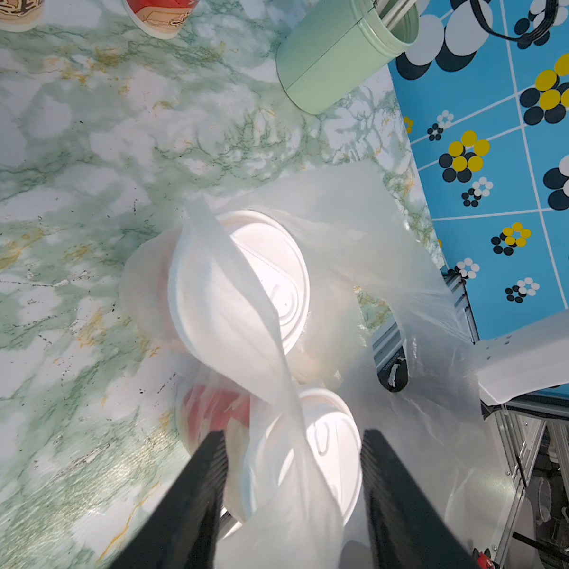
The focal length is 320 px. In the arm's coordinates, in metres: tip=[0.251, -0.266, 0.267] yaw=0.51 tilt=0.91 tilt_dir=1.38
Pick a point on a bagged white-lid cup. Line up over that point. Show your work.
Bagged white-lid cup: pixel (271, 252)
Going straight down, the gripper lands at: (108, 370)
Error right in the picture ≈ 0.051 m
Error up in the picture ≈ 0.077 m
Picture right, in the arm's axes = (cos(yaw), sin(yaw)) = (cos(0.51), sin(0.51)) = (0.873, 0.488)
Picture up, in the arm's axes = (-sin(yaw), cos(yaw)) = (-0.488, 0.873)
Move = error right × picture right + error up × picture up = 0.051 × (0.873, 0.488) + 0.077 × (-0.488, 0.873) = (0.007, 0.092) m
Target = tip + move = (0.251, -0.266) + (0.007, 0.092) = (0.258, -0.174) m
Length of the move = √(0.007² + 0.092²) = 0.092 m
Lined up before the move (within 0.02 m)? 0.092 ≥ 0.02, so no
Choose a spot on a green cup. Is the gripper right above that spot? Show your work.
Green cup: pixel (341, 44)
Going straight down, the gripper lands at: (108, 370)
Error right in the picture ≈ 0.190 m
Error up in the picture ≈ 0.337 m
Picture right, in the arm's axes = (cos(yaw), sin(yaw)) = (cos(0.51), sin(0.51)) = (0.873, 0.488)
Picture up, in the arm's axes = (-sin(yaw), cos(yaw)) = (-0.488, 0.873)
Move = error right × picture right + error up × picture up = 0.190 × (0.873, 0.488) + 0.337 × (-0.488, 0.873) = (0.001, 0.387) m
Target = tip + move = (0.251, -0.266) + (0.001, 0.387) = (0.252, 0.121) m
Length of the move = √(0.001² + 0.387²) = 0.387 m
Lined up (within 0.02 m)? 0.387 ≥ 0.02, so no
